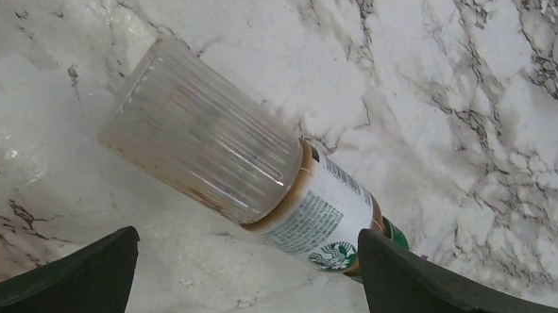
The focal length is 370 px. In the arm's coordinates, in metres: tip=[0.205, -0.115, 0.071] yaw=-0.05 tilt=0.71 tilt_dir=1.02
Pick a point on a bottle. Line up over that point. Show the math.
Bottle: pixel (181, 122)
Spot straight below the gripper: (233, 223)
Offset right in the picture ≈ -0.017 m
Offset up in the picture ≈ 0.044 m
Picture right, in the arm's axes = (cos(yaw), sin(yaw)) = (cos(-0.05), sin(-0.05)) = (0.999, -0.050)
Picture up, in the arm's axes = (-sin(yaw), cos(yaw)) = (0.050, 0.999)
Move = offset right × picture right + offset up × picture up = -0.017 × (0.999, -0.050) + 0.044 × (0.050, 0.999) = (-0.015, 0.045) m
New position = tip + move = (0.205, -0.115) + (-0.015, 0.045) = (0.190, -0.070) m
Length of the move = √((-0.015)² + 0.045²) = 0.047 m
Lined up before moving (within 0.02 m)? 0.047 ≥ 0.02, so no
